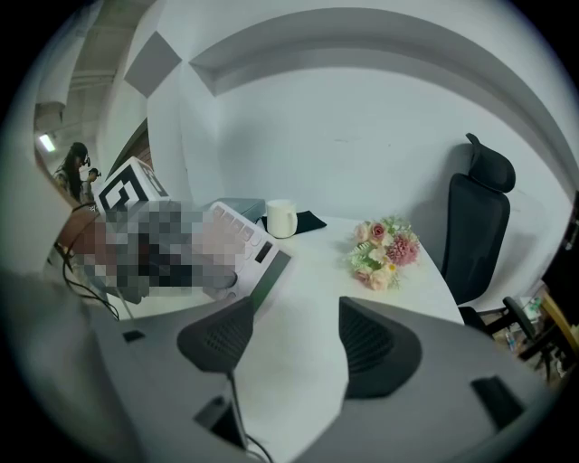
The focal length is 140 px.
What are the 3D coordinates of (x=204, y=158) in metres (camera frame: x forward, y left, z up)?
(0.532, 0.418, 0.332)

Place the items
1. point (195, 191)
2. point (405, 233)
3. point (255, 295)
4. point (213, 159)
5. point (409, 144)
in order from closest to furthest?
point (255, 295)
point (405, 233)
point (409, 144)
point (195, 191)
point (213, 159)

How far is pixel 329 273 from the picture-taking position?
0.911 feet

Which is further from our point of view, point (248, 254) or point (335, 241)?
point (335, 241)

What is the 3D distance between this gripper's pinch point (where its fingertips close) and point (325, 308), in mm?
144

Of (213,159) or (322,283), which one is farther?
(213,159)

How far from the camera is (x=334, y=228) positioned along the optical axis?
45.0 centimetres

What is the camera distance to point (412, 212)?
452mm

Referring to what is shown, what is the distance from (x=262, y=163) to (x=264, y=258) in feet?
1.694

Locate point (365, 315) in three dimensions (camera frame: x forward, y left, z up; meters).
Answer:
(0.061, -0.038, -0.046)

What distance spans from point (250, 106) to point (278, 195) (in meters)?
0.422

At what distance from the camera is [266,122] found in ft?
1.550

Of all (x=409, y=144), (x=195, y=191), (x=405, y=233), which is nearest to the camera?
(x=405, y=233)

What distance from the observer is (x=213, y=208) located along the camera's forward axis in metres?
0.177

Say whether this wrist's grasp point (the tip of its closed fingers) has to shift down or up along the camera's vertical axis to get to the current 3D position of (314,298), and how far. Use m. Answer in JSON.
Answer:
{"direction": "down", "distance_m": 0.072}

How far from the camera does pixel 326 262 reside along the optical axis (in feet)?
1.009

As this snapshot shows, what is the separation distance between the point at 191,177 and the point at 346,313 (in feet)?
2.272

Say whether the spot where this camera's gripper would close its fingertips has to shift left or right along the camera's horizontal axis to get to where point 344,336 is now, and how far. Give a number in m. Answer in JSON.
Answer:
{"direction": "right", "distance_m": 0.042}

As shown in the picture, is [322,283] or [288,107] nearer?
[322,283]

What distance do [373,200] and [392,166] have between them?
0.147 meters

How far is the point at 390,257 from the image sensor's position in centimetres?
22.3

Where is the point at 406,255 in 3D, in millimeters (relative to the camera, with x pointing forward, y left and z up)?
(209, -209, -49)

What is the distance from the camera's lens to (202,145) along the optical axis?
497 millimetres

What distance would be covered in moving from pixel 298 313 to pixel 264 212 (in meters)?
0.435

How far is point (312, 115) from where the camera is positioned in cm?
41.6

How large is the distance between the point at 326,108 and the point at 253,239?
1.737 feet

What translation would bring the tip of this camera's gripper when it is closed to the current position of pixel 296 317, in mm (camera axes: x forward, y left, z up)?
(91, -11, -91)
